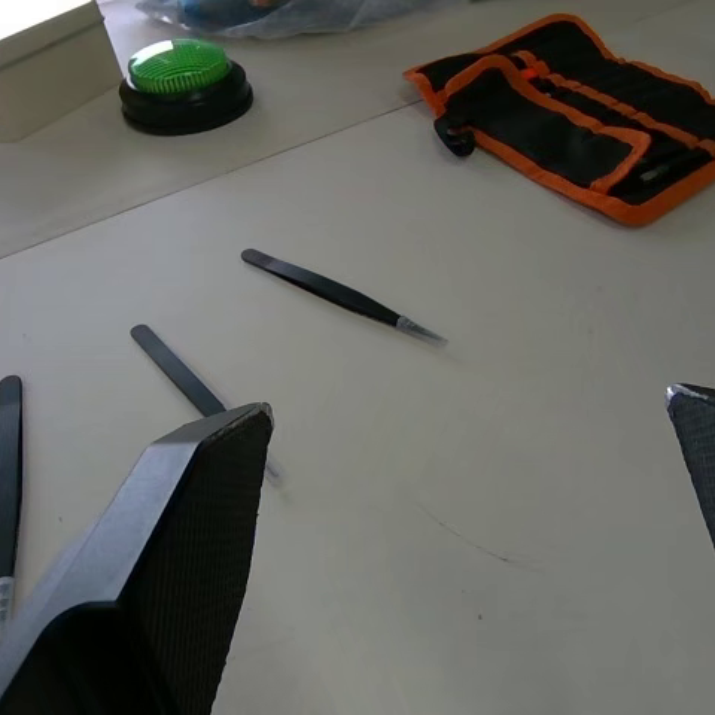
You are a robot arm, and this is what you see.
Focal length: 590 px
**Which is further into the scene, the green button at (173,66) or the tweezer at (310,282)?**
The green button

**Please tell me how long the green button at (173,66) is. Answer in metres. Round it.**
0.06 m

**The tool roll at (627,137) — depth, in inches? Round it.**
13 in

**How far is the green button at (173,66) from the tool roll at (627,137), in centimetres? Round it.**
28 cm

